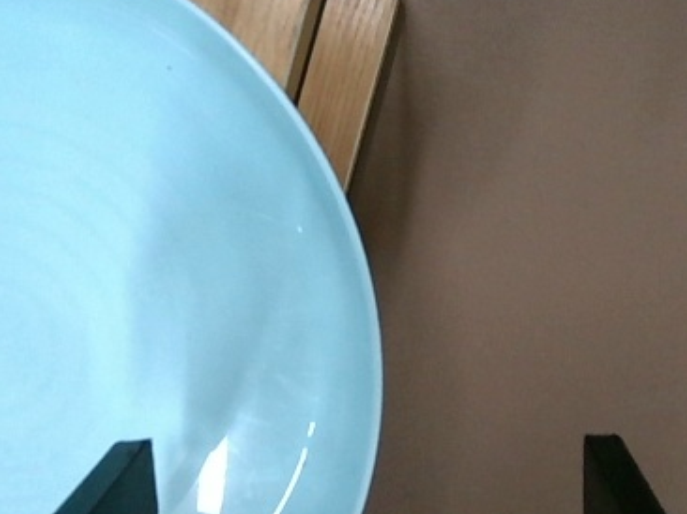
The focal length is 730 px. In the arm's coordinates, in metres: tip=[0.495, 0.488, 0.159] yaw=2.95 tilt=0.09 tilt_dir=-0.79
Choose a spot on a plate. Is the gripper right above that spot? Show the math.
Plate: pixel (85, 239)
Where the gripper would land: (369, 449)
Gap right in the image: about -0.060 m
Gap up in the image: about 0.050 m
Image right, in the arm's axes = (cos(yaw), sin(yaw)) = (cos(2.95), sin(2.95)) = (-0.982, 0.190)
Image up, in the arm's axes = (-sin(yaw), cos(yaw)) = (-0.190, -0.982)
Move = gap right * image right + gap up * image up = -0.060 * (-0.982, 0.190) + 0.050 * (-0.190, -0.982) = (0.049, -0.061) m
New position = tip + move = (0.495, 0.488) + (0.049, -0.061) = (0.544, 0.427) m
Distance to move = sqrt(0.049^2 + (-0.061)^2) = 0.078 m
Lined up (within 0.02 m)? 0.078 >= 0.02, so no
